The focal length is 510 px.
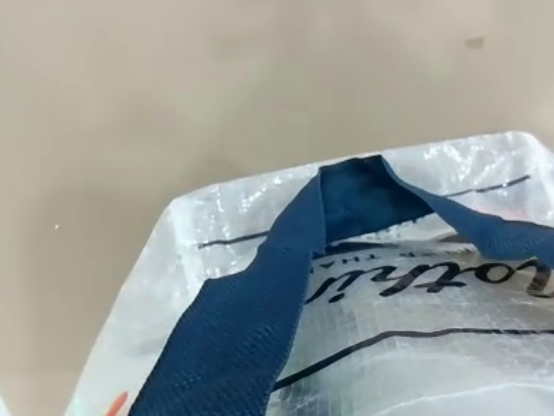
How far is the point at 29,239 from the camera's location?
1.065 feet

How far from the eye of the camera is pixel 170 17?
29.8 centimetres

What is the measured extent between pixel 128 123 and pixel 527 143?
251mm

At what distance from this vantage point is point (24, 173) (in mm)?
314

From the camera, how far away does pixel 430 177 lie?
29.7 cm

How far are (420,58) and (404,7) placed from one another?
0.112 ft

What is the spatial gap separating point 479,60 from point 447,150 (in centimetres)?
6.9

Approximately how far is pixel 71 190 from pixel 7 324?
4.87 inches

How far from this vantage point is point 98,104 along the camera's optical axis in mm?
307

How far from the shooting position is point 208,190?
304mm

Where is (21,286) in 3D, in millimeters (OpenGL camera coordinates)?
(-184, -54, -333)

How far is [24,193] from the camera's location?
0.317m

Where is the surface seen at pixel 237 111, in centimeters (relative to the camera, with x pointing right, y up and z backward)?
(-2.4, 6.0, -31.1)

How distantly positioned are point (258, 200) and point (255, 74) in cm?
7.8

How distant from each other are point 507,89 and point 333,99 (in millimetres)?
119

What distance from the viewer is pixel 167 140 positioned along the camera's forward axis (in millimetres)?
314

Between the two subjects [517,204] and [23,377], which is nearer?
[517,204]

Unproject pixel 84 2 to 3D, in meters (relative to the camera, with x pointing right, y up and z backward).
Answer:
(-0.121, 0.134, -0.293)

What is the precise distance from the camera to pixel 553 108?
31.3cm
